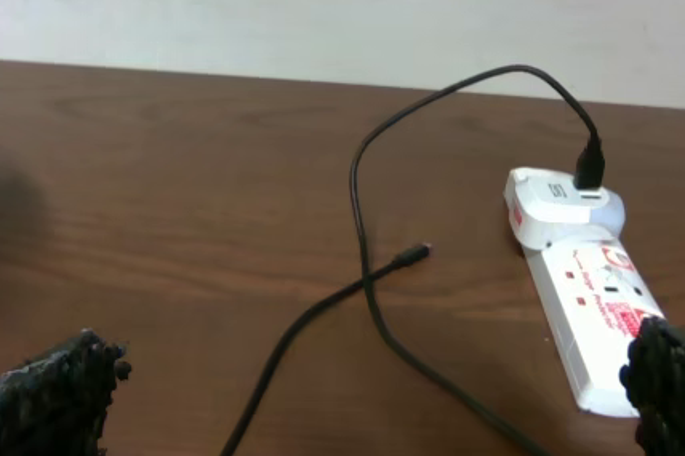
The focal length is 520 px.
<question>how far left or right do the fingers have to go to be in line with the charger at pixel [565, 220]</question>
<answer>Right: 0.141 meters.</answer>
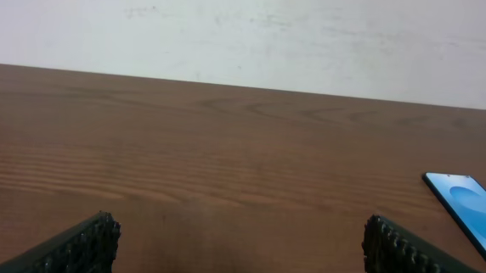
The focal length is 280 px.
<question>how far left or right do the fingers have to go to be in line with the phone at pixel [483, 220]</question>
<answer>Right: 0.293 meters.</answer>
